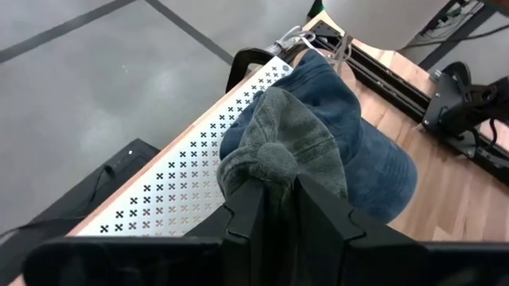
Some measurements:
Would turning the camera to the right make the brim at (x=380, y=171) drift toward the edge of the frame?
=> No.
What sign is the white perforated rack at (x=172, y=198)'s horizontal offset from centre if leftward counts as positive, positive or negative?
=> Positive.
